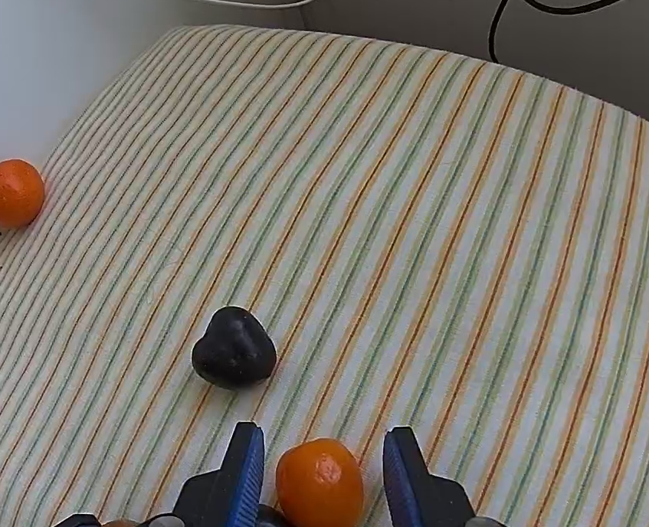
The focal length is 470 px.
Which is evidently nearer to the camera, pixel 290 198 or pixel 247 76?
pixel 290 198

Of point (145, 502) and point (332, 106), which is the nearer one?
point (145, 502)

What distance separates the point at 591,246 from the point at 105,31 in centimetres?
28.6

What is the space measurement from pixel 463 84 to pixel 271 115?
0.085 meters

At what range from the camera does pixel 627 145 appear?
156 millimetres

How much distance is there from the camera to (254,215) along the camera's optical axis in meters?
0.178

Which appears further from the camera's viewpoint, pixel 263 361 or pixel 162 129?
pixel 162 129

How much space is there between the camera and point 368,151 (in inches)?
7.09

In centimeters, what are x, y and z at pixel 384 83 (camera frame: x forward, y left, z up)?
(19.8, -2.6, 8.1)

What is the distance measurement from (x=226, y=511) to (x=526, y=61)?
0.328 metres

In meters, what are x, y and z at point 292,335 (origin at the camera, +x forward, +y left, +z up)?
(0.151, 0.010, -0.023)

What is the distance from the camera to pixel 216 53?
240mm

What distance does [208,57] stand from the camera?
0.240m

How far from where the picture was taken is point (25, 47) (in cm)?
20.6

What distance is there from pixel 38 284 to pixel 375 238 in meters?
0.156

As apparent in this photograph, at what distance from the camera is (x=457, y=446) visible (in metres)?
0.123

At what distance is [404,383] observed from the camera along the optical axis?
0.445 ft
